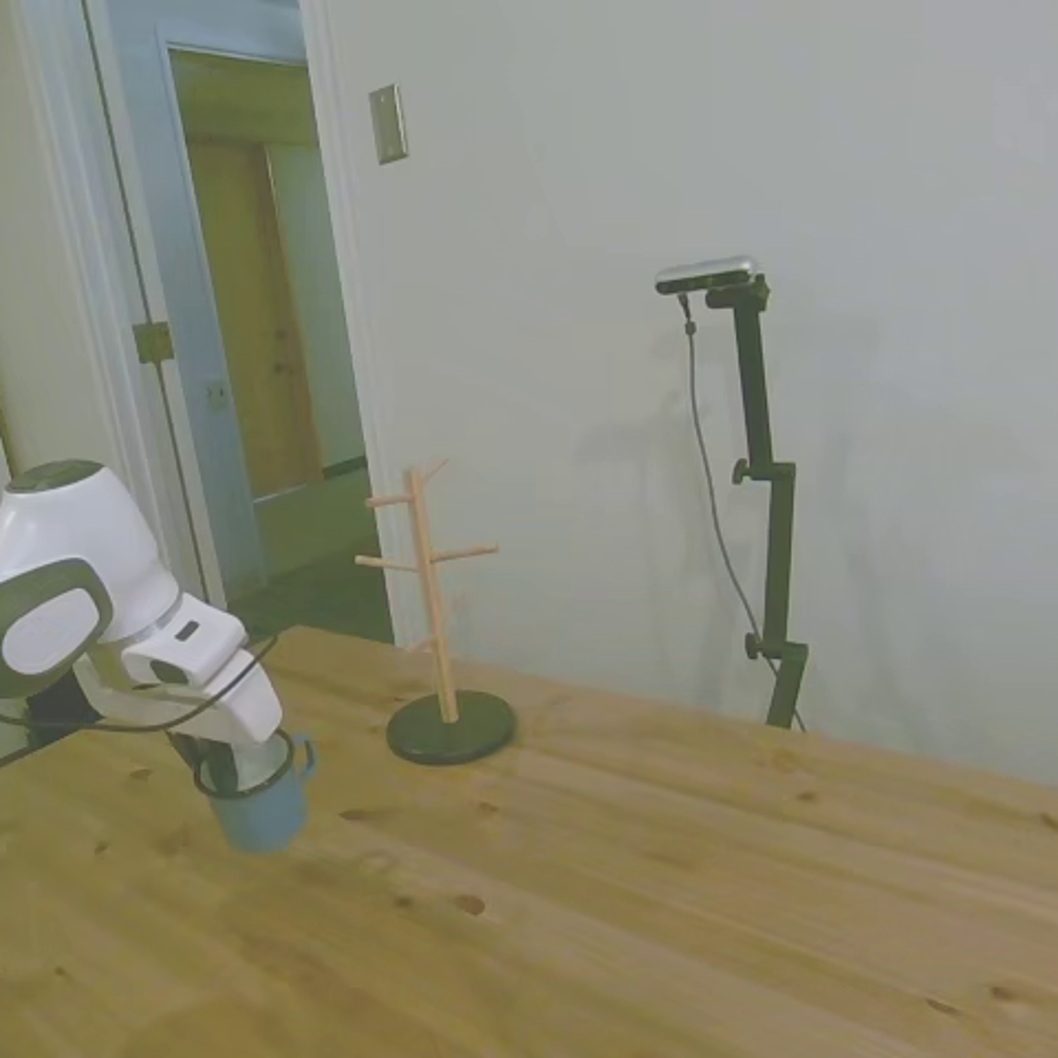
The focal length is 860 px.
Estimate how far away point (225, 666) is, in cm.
67.9
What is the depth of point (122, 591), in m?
0.645
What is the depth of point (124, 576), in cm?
64.4
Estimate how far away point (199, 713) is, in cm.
70.8
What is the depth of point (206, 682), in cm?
66.6
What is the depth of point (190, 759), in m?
0.777
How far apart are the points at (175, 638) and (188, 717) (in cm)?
8.7
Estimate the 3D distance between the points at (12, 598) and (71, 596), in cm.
3.8
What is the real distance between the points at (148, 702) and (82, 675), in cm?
7.3
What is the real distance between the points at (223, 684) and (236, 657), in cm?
2.6
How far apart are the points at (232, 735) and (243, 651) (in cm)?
7.2
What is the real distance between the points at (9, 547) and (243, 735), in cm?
23.2
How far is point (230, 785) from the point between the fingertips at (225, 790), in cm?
1.1
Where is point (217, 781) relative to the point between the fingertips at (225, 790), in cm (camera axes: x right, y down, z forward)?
-0.1, -1.6, -2.7
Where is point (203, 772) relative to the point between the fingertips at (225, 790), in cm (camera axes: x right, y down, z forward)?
-1.4, -2.3, -2.5
